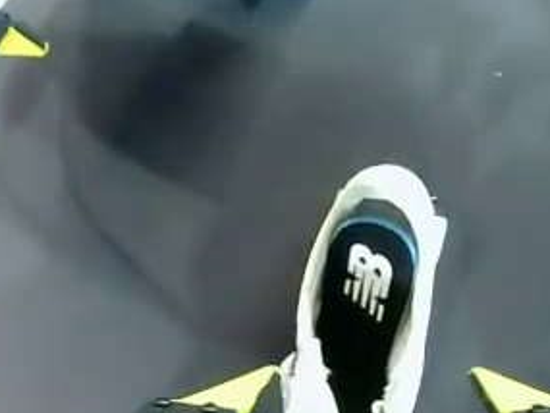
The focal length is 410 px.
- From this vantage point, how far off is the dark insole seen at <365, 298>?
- 26.3 centimeters
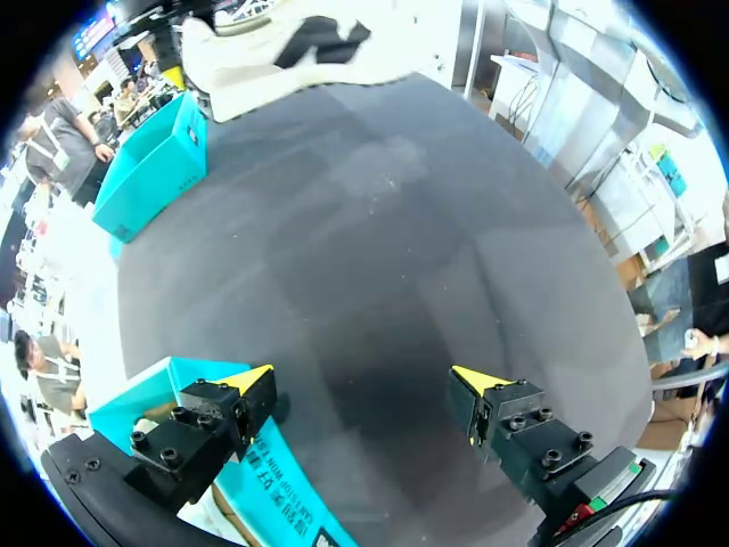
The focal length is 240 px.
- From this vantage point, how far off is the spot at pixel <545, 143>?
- 51.3 centimeters
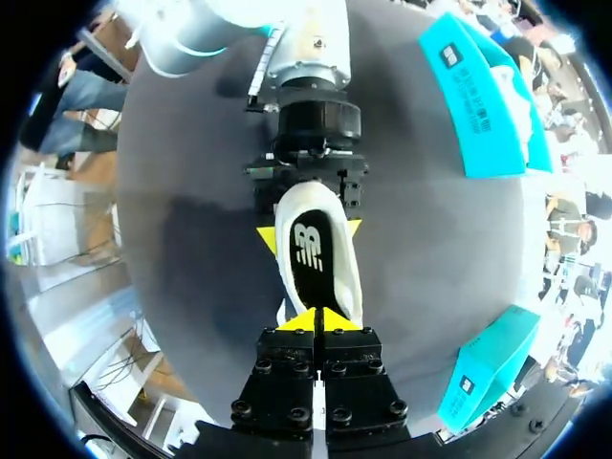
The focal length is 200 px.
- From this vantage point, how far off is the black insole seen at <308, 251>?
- 23.4 centimeters
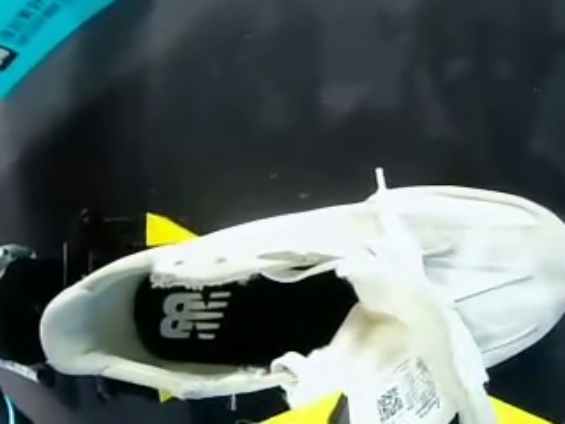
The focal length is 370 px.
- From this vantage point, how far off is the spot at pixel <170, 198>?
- 28.3 centimeters
